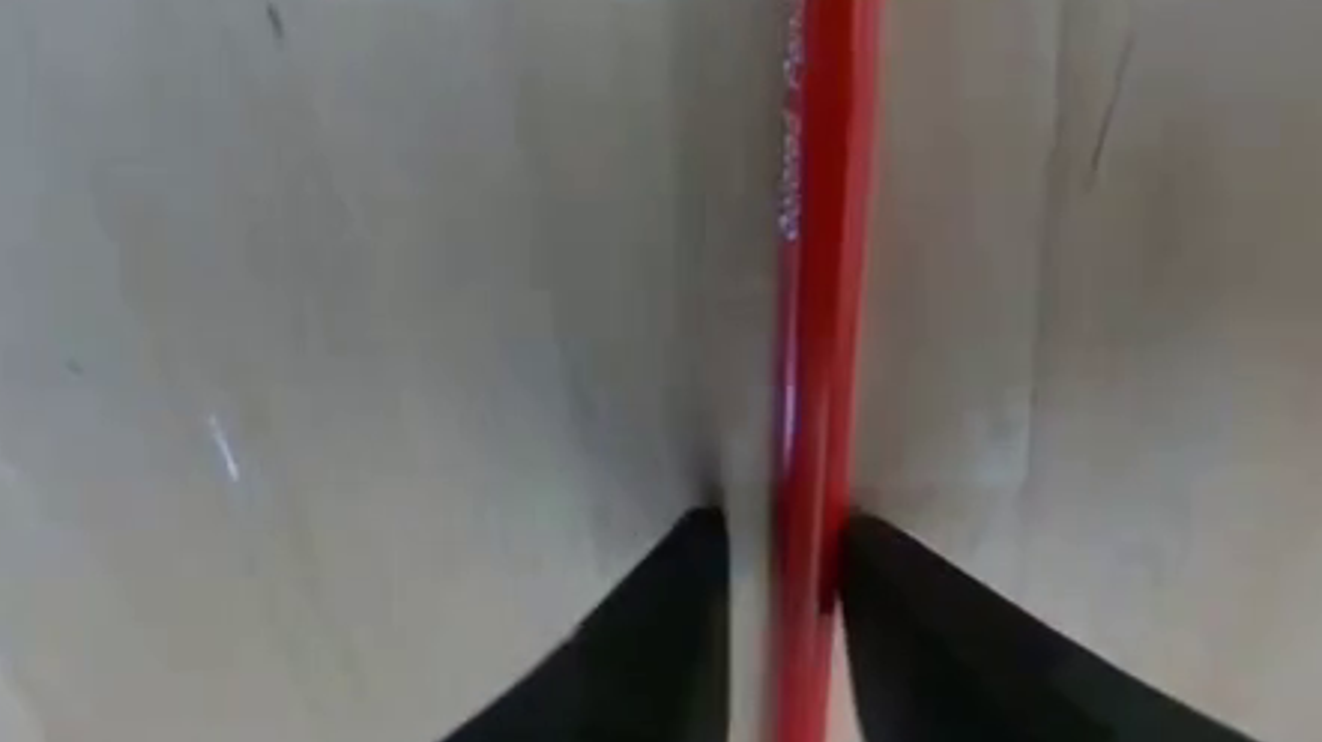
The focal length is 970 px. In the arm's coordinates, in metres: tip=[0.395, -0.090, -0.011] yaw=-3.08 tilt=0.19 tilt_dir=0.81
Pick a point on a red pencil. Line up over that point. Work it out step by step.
Red pencil: at (829, 189)
Where the gripper would land: (796, 562)
Gap right in the picture ≈ 0.001 m
Gap up in the picture ≈ 0.045 m
Picture right, in the arm's axes = (cos(yaw), sin(yaw)) = (cos(-3.08), sin(-3.08)) = (-0.998, -0.062)
Picture up, in the arm's axes = (-sin(yaw), cos(yaw)) = (0.062, -0.998)
Move = gap right × picture right + gap up × picture up = 0.001 × (-0.998, -0.062) + 0.045 × (0.062, -0.998) = (0.002, -0.045) m
New position = tip + move = (0.395, -0.090) + (0.002, -0.045) = (0.397, -0.135) m
Distance to move = √(0.002² + (-0.045)²) = 0.045 m
Lined up to begin with (within 0.02 m)? 0.045 ≥ 0.02, so no
